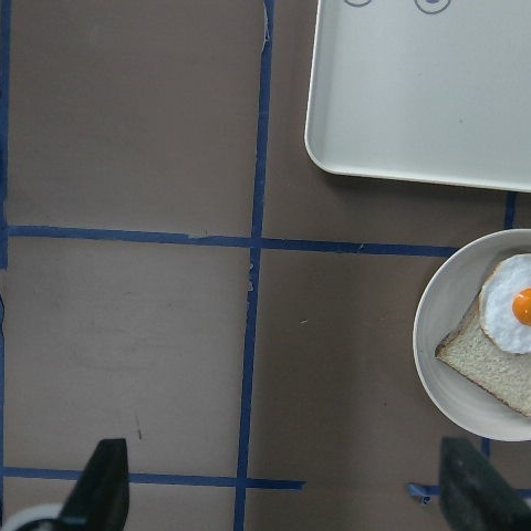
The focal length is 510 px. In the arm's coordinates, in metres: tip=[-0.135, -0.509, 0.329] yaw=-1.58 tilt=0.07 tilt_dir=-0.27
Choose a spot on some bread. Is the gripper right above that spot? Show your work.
Bread: at (518, 378)
Going straight down, the gripper lands at: (249, 313)
Offset right in the image ~ 0.252 m
Offset up in the image ~ -0.066 m
Image right, in the arm's axes = (cos(yaw), sin(yaw)) = (cos(-1.58), sin(-1.58)) = (-0.009, -1.000)
Image up, in the arm's axes = (-sin(yaw), cos(yaw)) = (1.000, -0.009)
Move = offset right * image right + offset up * image up = 0.252 * (-0.009, -1.000) + (-0.066) * (1.000, -0.009) = (-0.068, -0.251) m
Goal = tip + move = (-0.135, -0.509) + (-0.068, -0.251) = (-0.203, -0.760) m
Distance to move = sqrt((-0.068)**2 + (-0.251)**2) = 0.260 m
Lined up (within 0.02 m)? 0.260 >= 0.02, so no
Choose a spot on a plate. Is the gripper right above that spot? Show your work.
Plate: at (451, 290)
Going straight down, the gripper lands at: (249, 313)
Offset right in the image ~ 0.194 m
Offset up in the image ~ 0.018 m
Image right, in the arm's axes = (cos(yaw), sin(yaw)) = (cos(-1.58), sin(-1.58)) = (-0.009, -1.000)
Image up, in the arm's axes = (-sin(yaw), cos(yaw)) = (1.000, -0.009)
Move = offset right * image right + offset up * image up = 0.194 * (-0.009, -1.000) + 0.018 * (1.000, -0.009) = (0.016, -0.194) m
Goal = tip + move = (-0.135, -0.509) + (0.016, -0.194) = (-0.119, -0.703) m
Distance to move = sqrt(0.016**2 + (-0.194)**2) = 0.195 m
Lined up (within 0.02 m)? 0.195 >= 0.02, so no
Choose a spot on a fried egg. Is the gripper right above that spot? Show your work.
Fried egg: at (528, 298)
Going straight down, the gripper lands at: (249, 313)
Offset right in the image ~ 0.252 m
Offset up in the image ~ 0.012 m
Image right, in the arm's axes = (cos(yaw), sin(yaw)) = (cos(-1.58), sin(-1.58)) = (-0.009, -1.000)
Image up, in the arm's axes = (-sin(yaw), cos(yaw)) = (1.000, -0.009)
Move = offset right * image right + offset up * image up = 0.252 * (-0.009, -1.000) + 0.012 * (1.000, -0.009) = (0.010, -0.252) m
Goal = tip + move = (-0.135, -0.509) + (0.010, -0.252) = (-0.125, -0.761) m
Distance to move = sqrt(0.010**2 + (-0.252)**2) = 0.252 m
Lined up (within 0.02 m)? 0.252 >= 0.02, so no
